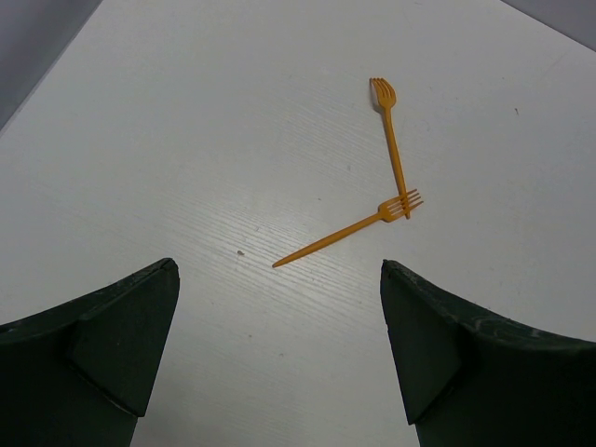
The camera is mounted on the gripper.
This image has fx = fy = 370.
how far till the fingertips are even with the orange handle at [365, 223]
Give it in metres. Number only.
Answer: 0.170
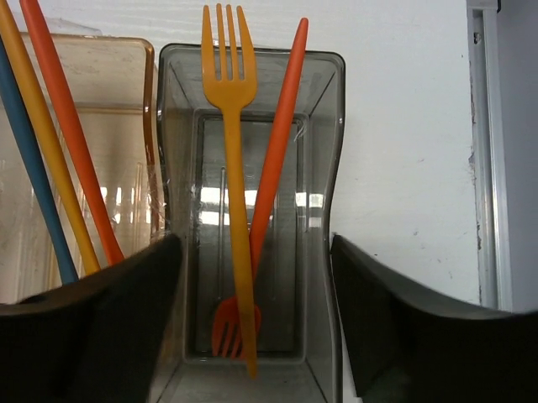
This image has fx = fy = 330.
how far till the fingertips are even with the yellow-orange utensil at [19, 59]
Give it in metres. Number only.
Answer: 0.048
